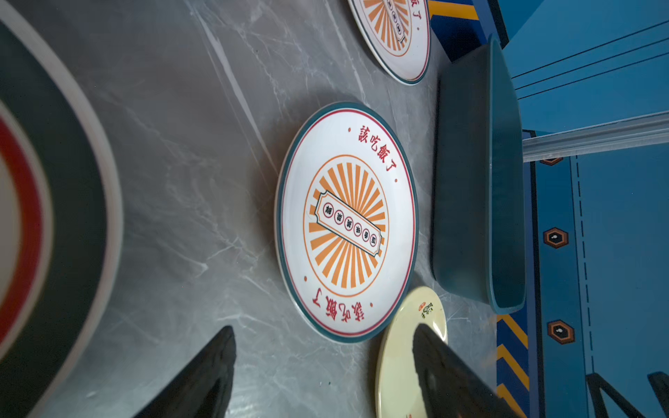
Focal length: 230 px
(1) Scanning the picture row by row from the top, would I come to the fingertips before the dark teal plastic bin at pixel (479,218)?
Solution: No.
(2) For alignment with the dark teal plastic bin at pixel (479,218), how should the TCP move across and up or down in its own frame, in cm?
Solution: It's 17.6 centimeters to the right and 4.3 centimeters down.
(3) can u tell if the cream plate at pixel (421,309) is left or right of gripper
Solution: Easy: right.
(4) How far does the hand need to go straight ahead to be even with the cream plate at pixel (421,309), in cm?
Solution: 13.8 centimeters from the fingertips.
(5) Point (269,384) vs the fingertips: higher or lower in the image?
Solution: Point (269,384) is lower in the image.
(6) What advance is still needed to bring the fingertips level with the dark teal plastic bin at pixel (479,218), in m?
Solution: 0.165 meters along the approach axis.
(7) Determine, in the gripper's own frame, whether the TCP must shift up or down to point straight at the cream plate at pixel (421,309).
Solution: To aim directly at the cream plate at pixel (421,309), the end effector must shift, in its own frame, down.
